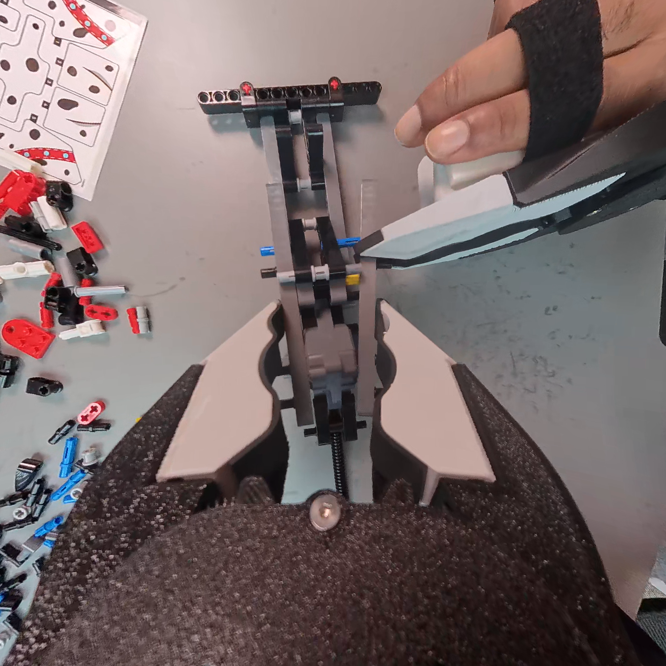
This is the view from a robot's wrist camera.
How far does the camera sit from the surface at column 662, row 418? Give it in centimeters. 21.3 centimeters
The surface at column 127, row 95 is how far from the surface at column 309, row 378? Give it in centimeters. 19.1 centimeters
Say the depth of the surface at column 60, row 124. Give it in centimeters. 15.7 centimeters
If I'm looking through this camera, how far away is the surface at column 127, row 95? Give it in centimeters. 15.9 centimeters
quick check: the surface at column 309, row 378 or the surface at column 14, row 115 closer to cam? the surface at column 309, row 378
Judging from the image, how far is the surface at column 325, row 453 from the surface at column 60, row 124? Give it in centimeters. 25.0 centimeters
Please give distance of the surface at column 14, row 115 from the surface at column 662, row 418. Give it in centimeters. 46.8 centimeters
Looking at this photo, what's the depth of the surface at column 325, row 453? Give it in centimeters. 19.0 centimeters
